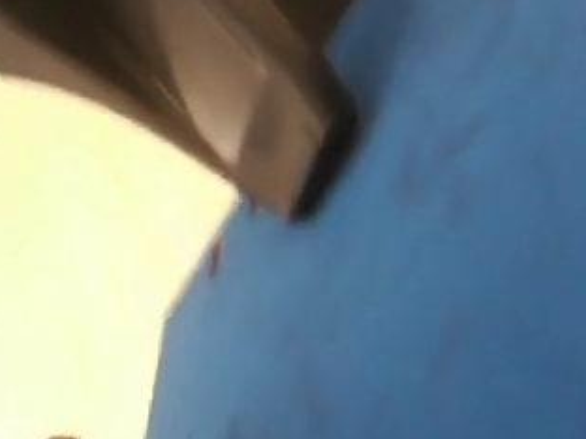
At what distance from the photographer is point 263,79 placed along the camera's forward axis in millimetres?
138

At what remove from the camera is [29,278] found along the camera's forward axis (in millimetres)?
382

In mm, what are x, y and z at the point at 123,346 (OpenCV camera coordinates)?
(-62, 46, 333)

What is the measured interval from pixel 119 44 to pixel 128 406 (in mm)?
183

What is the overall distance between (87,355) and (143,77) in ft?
0.658

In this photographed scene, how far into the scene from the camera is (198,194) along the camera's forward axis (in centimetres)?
34.1

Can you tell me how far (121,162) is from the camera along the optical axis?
0.375 meters

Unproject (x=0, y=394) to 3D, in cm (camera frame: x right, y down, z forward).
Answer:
(-11.8, 7.1, 36.4)

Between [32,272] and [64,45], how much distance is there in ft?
0.762

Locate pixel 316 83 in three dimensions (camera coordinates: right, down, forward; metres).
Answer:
(0.003, -0.020, 0.135)

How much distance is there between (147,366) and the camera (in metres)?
0.322

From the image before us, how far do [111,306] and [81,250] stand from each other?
35 mm

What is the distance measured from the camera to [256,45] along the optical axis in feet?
0.453

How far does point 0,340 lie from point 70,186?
0.071 metres

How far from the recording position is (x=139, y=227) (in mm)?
353

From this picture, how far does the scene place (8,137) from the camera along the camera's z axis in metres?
0.432

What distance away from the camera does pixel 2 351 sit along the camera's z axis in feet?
1.227
